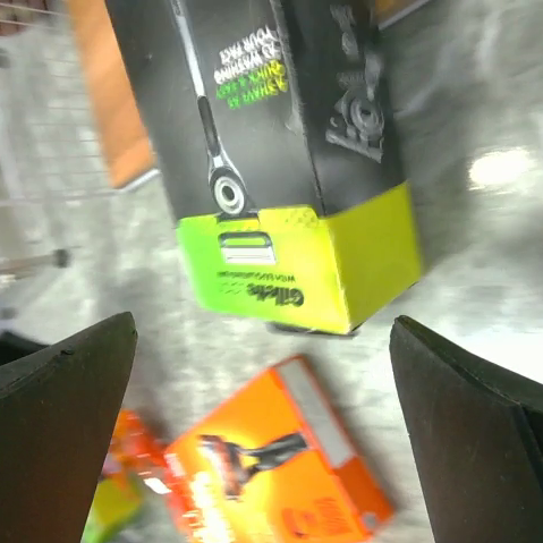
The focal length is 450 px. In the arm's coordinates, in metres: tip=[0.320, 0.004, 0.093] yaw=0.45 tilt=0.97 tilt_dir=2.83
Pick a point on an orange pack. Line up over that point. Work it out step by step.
Orange pack: at (272, 469)
Going straight down, the gripper lands at: (313, 306)
Offset right in the picture ≈ -0.061 m
Offset up in the picture ≈ -0.129 m
Picture right, in the arm's axes = (cos(yaw), sin(yaw)) = (cos(0.45), sin(0.45)) = (0.900, 0.435)
Picture up, in the arm's axes = (-sin(yaw), cos(yaw)) = (-0.435, 0.900)
Move = offset right · picture right + offset up · picture up = -0.061 · (0.900, 0.435) + (-0.129) · (-0.435, 0.900) = (0.001, -0.143) m
New position = tip + move = (0.320, 0.004) + (0.001, -0.143) = (0.321, -0.139) m
Distance to move = √(0.001² + (-0.143)²) = 0.143 m
Lined up before the move (within 0.02 m)? 0.143 ≥ 0.02, so no
